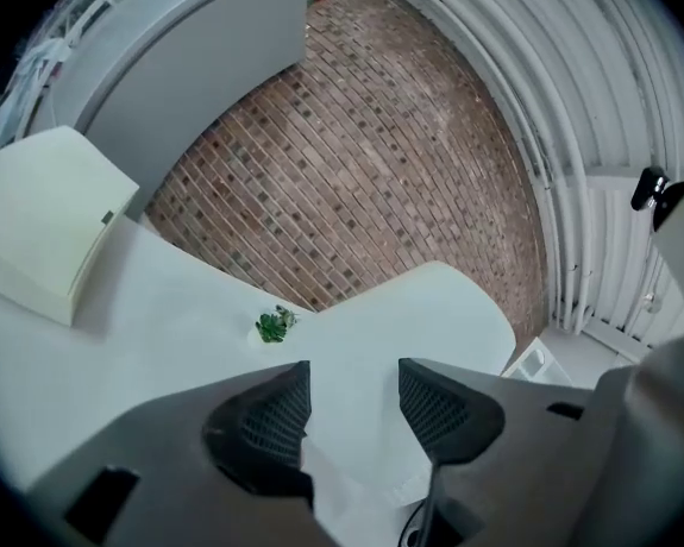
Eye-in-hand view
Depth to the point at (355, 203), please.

865 millimetres.

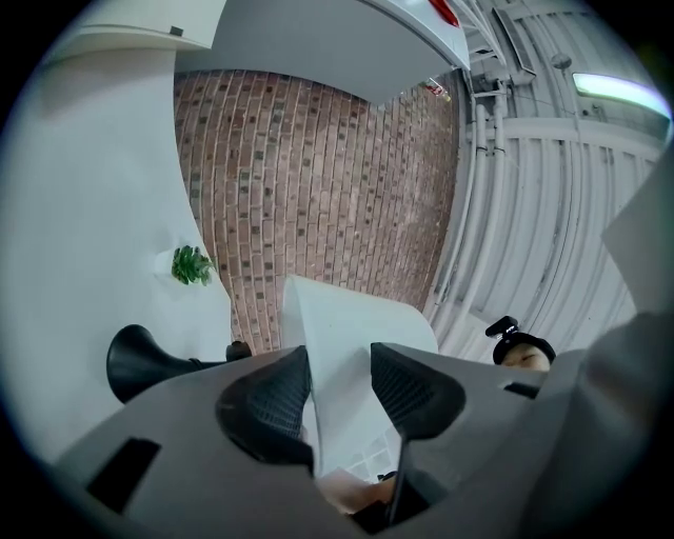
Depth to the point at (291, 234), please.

845 millimetres.

